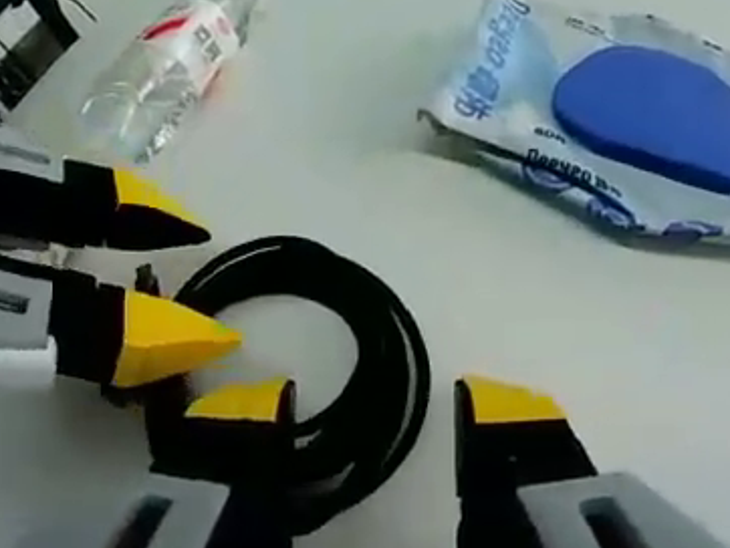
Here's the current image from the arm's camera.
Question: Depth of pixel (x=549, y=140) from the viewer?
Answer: 15.4 centimeters

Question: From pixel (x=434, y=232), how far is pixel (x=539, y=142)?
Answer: 5.7 centimeters

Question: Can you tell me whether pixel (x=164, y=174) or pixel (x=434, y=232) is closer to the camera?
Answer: Pixel (x=434, y=232)

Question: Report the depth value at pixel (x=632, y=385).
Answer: 12.0 centimeters

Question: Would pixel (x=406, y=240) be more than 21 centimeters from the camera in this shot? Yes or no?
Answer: No

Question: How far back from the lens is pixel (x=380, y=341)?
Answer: 14.4 centimeters

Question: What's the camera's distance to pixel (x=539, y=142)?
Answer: 15.4 centimeters

